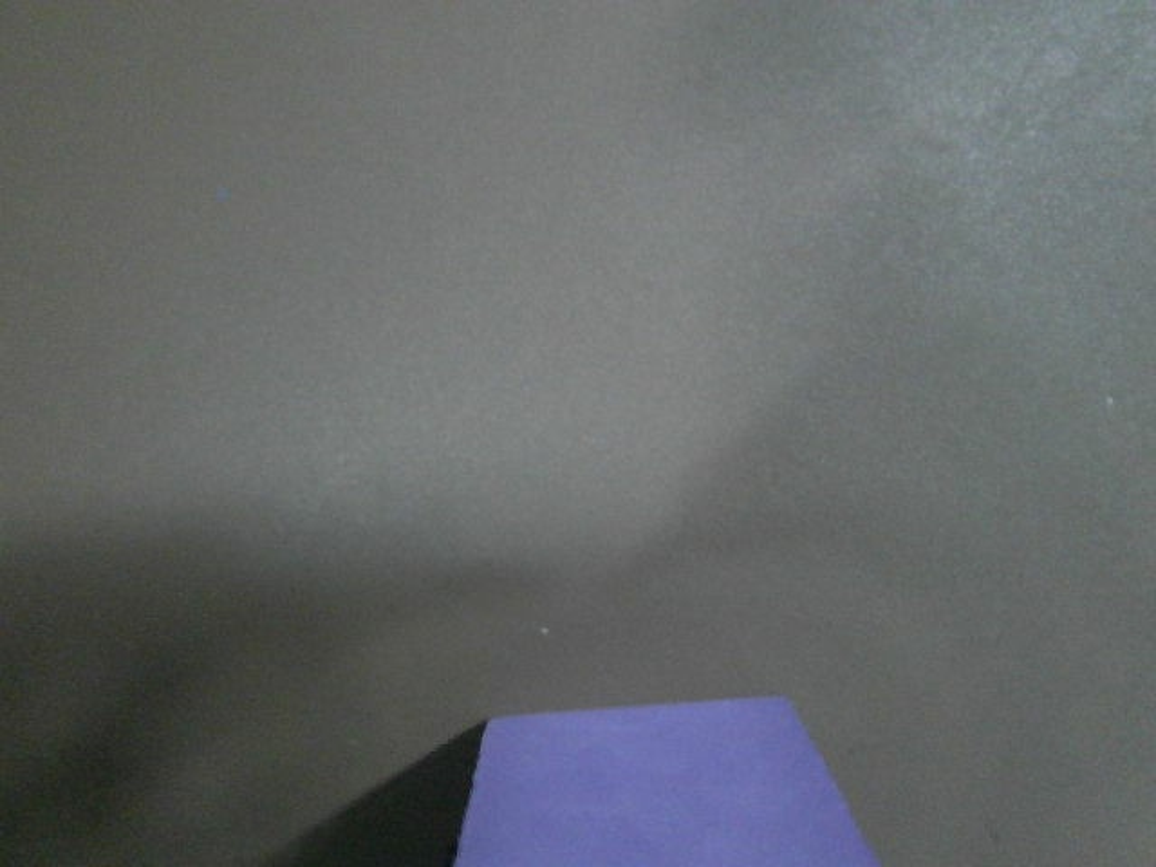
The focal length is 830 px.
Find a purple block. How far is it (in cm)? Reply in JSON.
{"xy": [705, 784], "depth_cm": 13.2}
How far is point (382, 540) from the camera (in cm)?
16.5
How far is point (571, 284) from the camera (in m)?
0.160
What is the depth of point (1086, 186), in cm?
15.8
